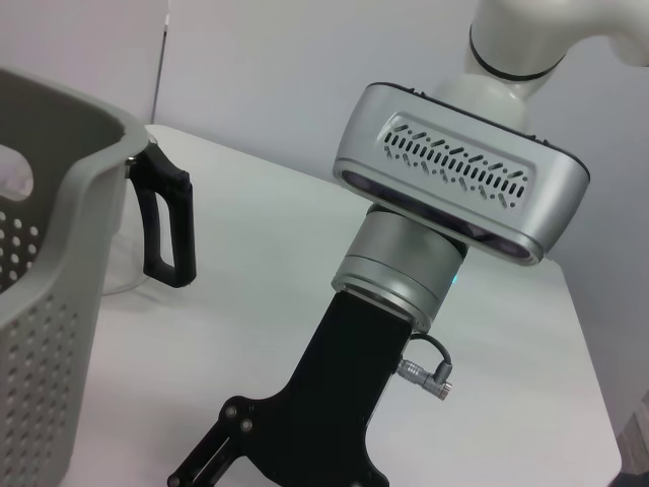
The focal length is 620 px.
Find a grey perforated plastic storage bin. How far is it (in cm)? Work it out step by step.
Position in the image: (75, 139)
Endpoints: (74, 92), (74, 441)
Size in pixels = 441 − 92 = 349 px
Physical size ≈ 17.3 cm
Depth = focal length × physical size ÷ size in pixels = 620 × 17.3 ÷ 349 = 30.7 cm
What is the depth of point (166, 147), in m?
0.799
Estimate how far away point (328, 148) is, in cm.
85.4
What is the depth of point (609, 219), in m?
0.807
